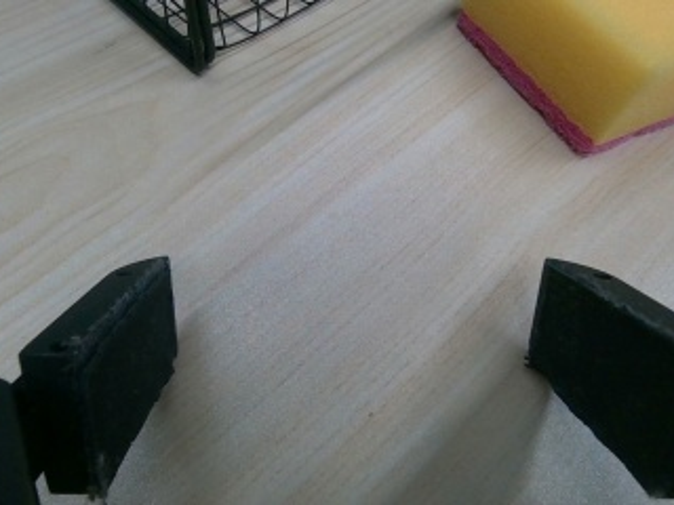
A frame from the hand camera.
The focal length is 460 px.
Give the pixel coordinates of the scale. not in frame
Point to the sponge. [622, 57]
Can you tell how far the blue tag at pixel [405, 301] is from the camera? blue tag not found
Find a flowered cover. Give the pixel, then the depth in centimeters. no flowered cover in this image
